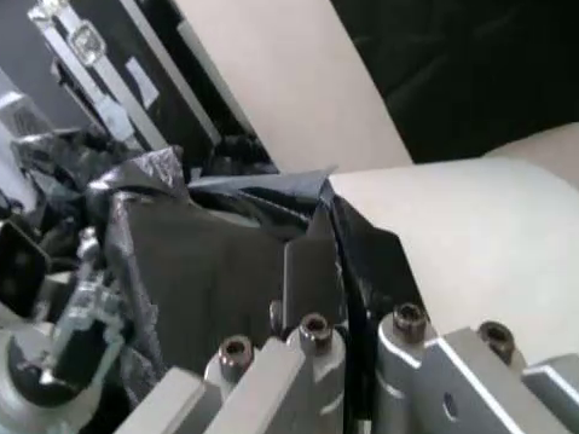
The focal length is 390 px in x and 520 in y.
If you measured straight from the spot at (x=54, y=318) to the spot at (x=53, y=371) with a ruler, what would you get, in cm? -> ~3.1 cm
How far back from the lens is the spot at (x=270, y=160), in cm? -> ~109.3 cm
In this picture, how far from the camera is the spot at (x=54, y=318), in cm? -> ~27.2 cm
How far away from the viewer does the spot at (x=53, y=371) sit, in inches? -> ~10.0 in
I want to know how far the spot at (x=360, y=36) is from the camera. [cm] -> ~42.2 cm
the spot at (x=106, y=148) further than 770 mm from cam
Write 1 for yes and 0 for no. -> 1
